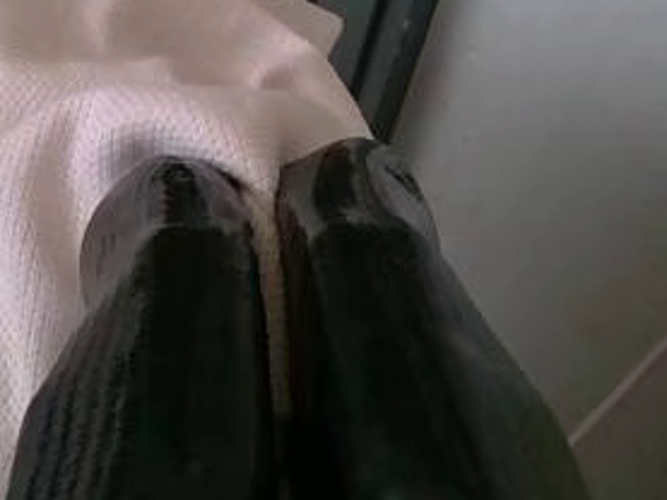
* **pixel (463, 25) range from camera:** 28.0in
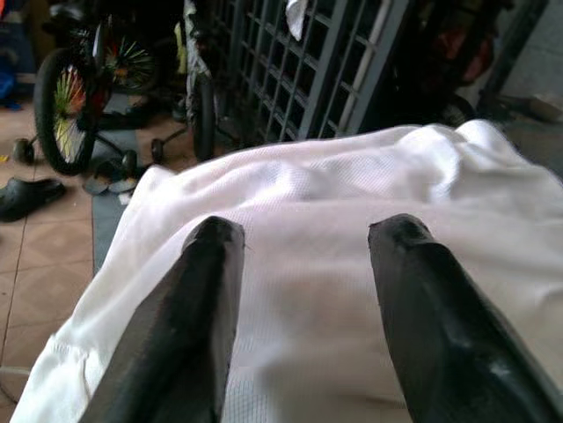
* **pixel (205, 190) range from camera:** 6.8in
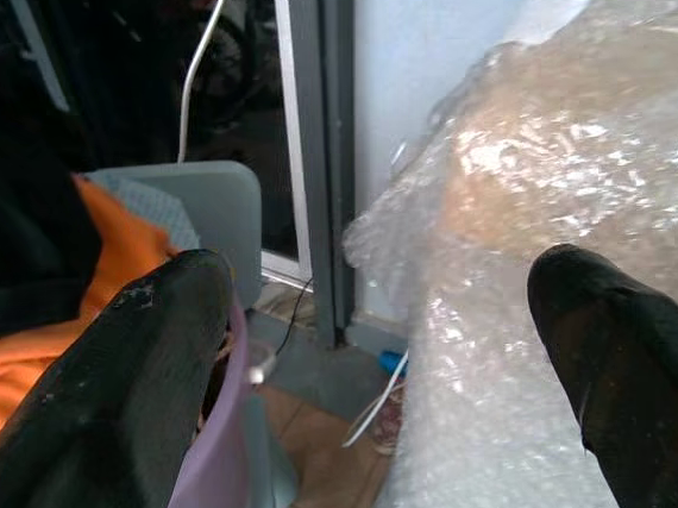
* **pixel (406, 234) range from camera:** 7.5in
